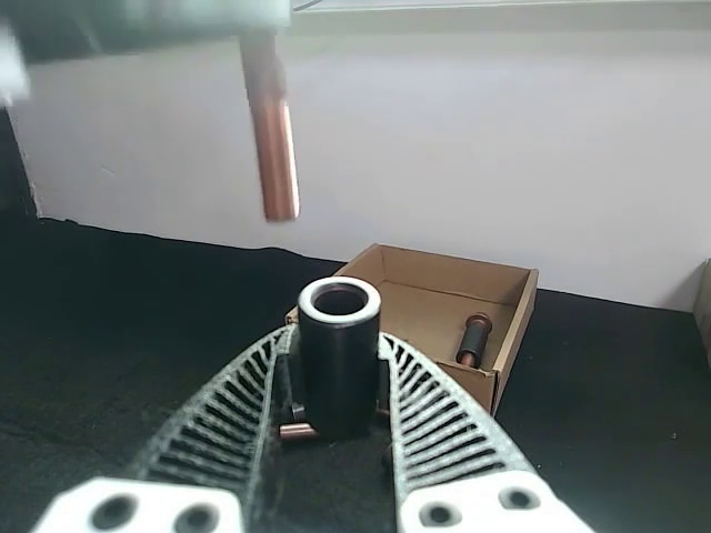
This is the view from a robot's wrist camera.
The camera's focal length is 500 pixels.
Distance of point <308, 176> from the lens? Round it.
51 cm.
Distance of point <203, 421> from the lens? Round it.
9 cm.
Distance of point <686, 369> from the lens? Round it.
36 cm.
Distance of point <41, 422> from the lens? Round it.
32 cm.
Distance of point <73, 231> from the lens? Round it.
63 cm.
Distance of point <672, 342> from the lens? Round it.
39 cm.
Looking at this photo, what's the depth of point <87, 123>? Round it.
59 cm.
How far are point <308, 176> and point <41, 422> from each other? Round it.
31 cm.
